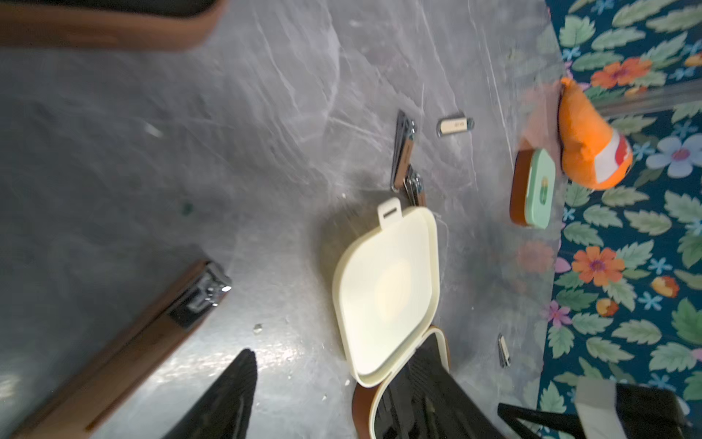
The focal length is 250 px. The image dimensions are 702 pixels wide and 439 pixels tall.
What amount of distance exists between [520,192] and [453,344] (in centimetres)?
23.5

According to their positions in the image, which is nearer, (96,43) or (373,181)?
(96,43)

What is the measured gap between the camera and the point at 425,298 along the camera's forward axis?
0.720 ft

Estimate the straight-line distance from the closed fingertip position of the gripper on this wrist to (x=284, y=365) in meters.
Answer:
0.07

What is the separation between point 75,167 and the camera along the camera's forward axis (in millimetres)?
90

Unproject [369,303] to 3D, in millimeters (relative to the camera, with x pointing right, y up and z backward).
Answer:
(21, -54, -173)

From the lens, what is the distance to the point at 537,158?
0.36 m

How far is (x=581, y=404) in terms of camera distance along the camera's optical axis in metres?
0.16

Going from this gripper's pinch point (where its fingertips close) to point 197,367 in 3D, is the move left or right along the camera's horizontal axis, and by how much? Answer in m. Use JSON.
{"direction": "left", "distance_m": 0.069}

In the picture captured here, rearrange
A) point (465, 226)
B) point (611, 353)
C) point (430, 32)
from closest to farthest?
point (430, 32)
point (465, 226)
point (611, 353)

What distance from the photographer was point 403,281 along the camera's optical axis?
0.641 feet

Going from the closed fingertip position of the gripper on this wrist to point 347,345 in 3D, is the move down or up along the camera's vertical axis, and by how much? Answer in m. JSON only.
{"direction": "down", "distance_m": 0.026}

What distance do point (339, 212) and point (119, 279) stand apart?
0.12 metres

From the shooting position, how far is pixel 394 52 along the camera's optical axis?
192 mm

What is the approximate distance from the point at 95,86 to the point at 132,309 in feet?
0.27

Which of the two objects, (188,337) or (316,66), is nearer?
(188,337)

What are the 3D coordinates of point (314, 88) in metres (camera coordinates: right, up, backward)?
(-0.015, 0.076, -0.150)

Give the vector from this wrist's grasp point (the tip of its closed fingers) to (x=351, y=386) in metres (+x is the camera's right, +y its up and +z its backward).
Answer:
(0.009, -0.067, -0.091)

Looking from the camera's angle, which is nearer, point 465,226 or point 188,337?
point 188,337

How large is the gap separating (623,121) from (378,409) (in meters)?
0.90

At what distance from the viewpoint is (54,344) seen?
0.09 m

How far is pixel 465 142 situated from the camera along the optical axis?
27.4cm

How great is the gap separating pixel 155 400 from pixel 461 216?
28.9cm

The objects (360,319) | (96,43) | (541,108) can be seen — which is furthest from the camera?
(541,108)

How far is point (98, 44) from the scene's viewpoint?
8.7 centimetres

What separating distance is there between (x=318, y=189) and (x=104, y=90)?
103 millimetres

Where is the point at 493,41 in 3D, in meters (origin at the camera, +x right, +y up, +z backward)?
(0.189, 0.206, -0.299)
